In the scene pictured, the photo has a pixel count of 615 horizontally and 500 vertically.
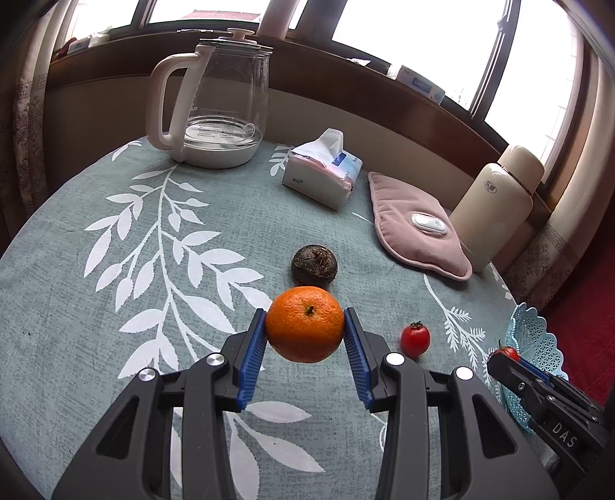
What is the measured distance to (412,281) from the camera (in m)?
0.261

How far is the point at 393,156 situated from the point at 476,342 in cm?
43.9

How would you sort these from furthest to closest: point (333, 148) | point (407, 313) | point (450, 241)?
point (333, 148)
point (450, 241)
point (407, 313)

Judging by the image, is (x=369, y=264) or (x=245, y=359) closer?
(x=245, y=359)

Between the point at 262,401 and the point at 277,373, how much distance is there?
2.3 centimetres

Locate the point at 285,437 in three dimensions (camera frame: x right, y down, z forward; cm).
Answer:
(-1.2, 11.5, 11.6)

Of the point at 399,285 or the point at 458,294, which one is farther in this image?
the point at 458,294

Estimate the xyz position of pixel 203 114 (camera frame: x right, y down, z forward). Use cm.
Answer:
(-15.3, -20.9, 28.7)

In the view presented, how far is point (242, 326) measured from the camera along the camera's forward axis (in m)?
0.164

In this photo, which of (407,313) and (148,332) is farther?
(407,313)

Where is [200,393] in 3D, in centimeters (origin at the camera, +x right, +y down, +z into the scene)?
(-3.2, 4.3, 5.8)

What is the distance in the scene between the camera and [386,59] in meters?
0.455

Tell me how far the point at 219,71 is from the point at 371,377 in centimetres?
35.1

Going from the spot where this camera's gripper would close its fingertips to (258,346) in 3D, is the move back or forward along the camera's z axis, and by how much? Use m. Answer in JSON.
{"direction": "back", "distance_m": 0.034}

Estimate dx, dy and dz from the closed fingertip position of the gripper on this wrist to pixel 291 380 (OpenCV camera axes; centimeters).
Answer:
(-0.9, 5.2, 1.6)

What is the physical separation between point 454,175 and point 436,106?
0.198 meters

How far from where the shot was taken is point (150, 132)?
221 mm

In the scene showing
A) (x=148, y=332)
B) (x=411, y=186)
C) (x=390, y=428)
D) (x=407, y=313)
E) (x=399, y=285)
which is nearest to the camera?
(x=390, y=428)

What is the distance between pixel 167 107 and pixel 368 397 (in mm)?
610

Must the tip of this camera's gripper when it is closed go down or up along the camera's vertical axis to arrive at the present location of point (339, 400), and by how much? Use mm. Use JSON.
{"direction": "down", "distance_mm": 70}

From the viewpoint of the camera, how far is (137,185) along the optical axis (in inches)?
8.58

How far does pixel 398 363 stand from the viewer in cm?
7.3

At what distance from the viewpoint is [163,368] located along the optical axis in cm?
11.9

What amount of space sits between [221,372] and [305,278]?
13.8 centimetres

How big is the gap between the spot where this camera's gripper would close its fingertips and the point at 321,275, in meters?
0.076

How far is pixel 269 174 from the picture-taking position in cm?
33.6

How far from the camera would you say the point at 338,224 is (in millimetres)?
293
